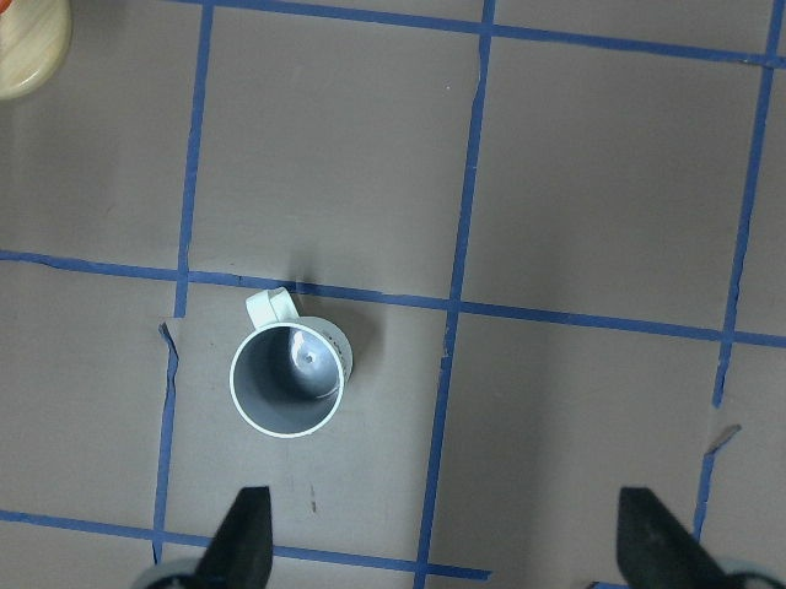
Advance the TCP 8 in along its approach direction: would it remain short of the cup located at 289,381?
yes
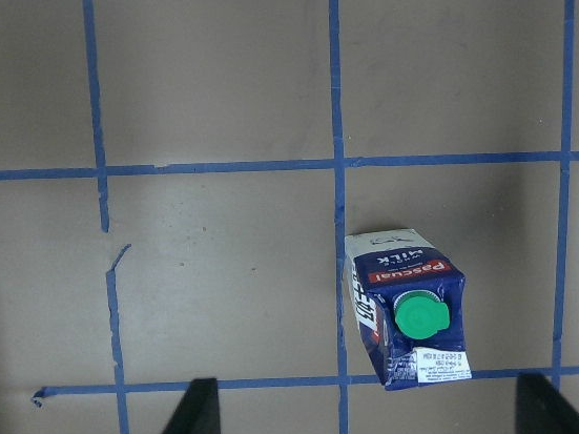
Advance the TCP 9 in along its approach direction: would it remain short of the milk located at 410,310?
no
